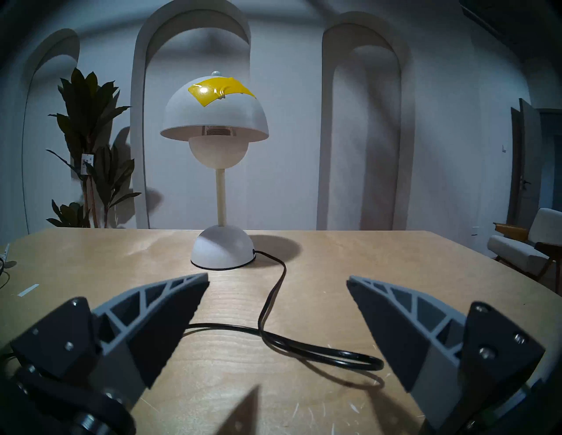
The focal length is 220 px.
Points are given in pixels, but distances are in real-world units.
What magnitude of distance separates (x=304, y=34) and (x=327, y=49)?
286mm

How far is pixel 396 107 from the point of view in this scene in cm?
190.6

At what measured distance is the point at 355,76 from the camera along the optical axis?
177.9 cm

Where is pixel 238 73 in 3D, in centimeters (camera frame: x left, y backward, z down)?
(30.9, -159.8, -113.7)

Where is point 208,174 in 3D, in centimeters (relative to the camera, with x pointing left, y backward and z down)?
(56.2, -171.3, -34.1)

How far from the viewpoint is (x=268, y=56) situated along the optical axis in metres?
1.503

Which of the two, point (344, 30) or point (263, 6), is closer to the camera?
point (263, 6)

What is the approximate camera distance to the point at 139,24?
4.119ft

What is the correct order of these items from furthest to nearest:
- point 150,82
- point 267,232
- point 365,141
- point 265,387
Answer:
point 365,141, point 150,82, point 267,232, point 265,387

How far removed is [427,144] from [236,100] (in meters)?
2.177

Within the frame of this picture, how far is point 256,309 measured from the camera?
10.34 inches

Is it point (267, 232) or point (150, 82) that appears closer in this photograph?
point (267, 232)

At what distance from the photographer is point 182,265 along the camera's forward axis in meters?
0.365

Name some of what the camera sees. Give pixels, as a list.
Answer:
- cord [309, 346]

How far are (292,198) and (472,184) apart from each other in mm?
2027

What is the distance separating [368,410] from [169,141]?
1901 mm

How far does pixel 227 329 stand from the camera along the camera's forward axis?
0.741ft

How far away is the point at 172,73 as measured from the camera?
1517 mm
